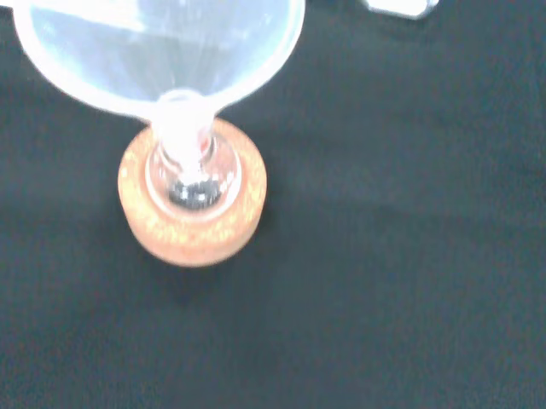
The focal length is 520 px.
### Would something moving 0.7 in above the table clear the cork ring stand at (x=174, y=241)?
no

